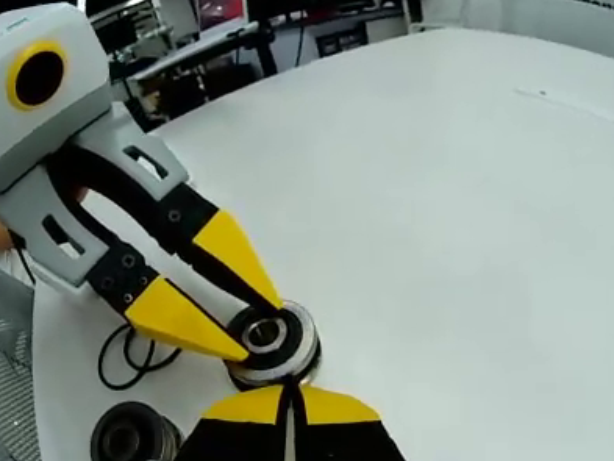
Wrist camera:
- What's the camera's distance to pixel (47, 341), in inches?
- 6.8 in
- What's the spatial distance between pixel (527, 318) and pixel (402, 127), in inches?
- 8.8 in
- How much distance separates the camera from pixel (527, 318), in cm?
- 12.6 cm
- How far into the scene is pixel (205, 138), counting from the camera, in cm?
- 39.4 cm
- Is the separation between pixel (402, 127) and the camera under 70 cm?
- Yes
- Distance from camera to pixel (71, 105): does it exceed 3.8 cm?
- Yes
